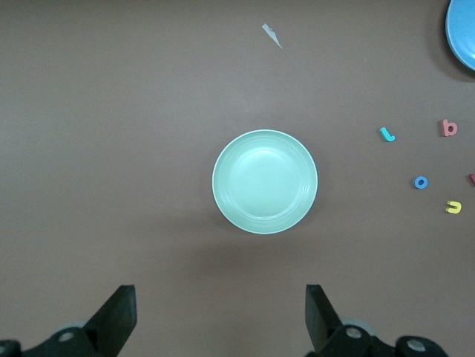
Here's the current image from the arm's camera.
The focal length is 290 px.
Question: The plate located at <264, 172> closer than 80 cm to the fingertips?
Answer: yes

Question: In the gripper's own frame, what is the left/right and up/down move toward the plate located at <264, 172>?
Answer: right 5.7 cm and up 4.4 cm

